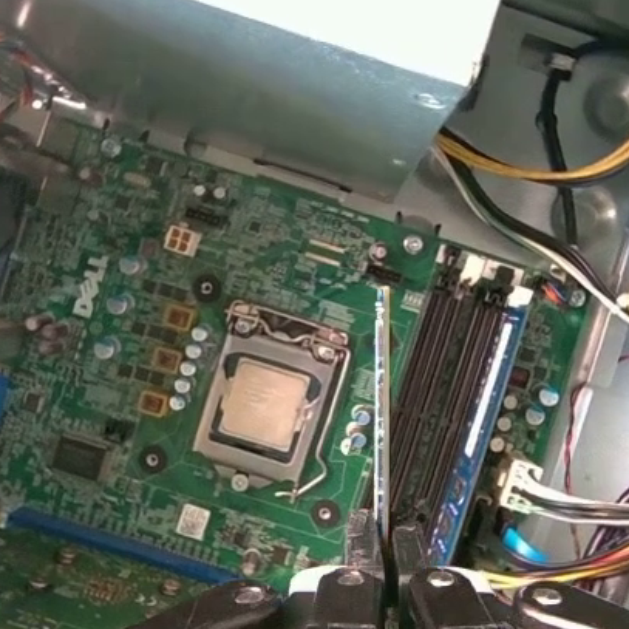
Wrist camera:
If a vertical line is drawn on the image halfway between the blue strip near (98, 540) and the CPU socket, is the CPU socket to its left or right? Answer in JSON.
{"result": "right"}

If the blue strip were in the middle of the frame, which direction, right or left, would the camera turn to put the CPU socket there instead? Answer in JSON.
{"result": "right"}

Pulling a blind down over this picture from the top, which disappears first: the blue strip or the CPU socket? Answer in JSON.
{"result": "the CPU socket"}

